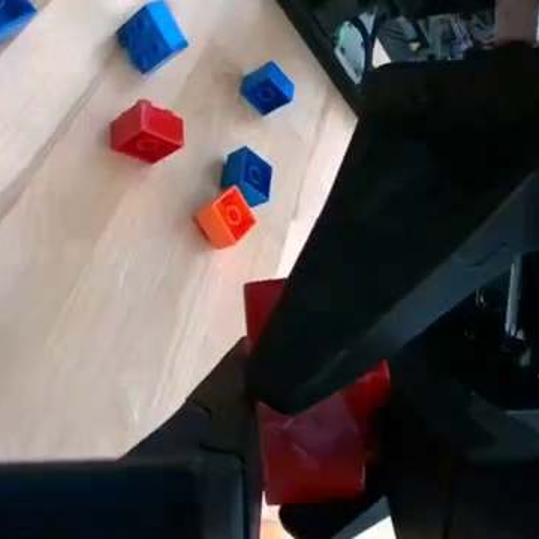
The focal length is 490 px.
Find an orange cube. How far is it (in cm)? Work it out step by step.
Location: (223, 217)
Endpoints: (214, 201), (239, 238)
Span in pixels = √((239 - 214)² + (238 - 201)²) = 45 px
Real span ≈ 3.1 cm
Distance = focal length × real span / span in pixels = 490 × 3.1 / 45 = 33.8 cm
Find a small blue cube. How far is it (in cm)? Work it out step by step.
Location: (247, 171)
Endpoints: (226, 161), (270, 190)
Span in pixels = √((270 - 226)² + (190 - 161)²) = 53 px
Real span ≈ 4.0 cm
Distance = focal length × real span / span in pixels = 490 × 4.0 / 53 = 37.0 cm
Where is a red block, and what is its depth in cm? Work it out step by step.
Location: (147, 129)
Endpoints: (117, 120), (183, 144)
Span in pixels = √((183 - 117)² + (144 - 120)²) = 70 px
Real span ≈ 4.1 cm
Distance = focal length × real span / span in pixels = 490 × 4.1 / 70 = 28.7 cm
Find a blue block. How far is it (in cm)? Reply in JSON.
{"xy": [150, 36], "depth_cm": 30.1}
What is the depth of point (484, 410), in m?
0.071
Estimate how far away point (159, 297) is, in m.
0.298
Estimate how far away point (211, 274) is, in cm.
33.6
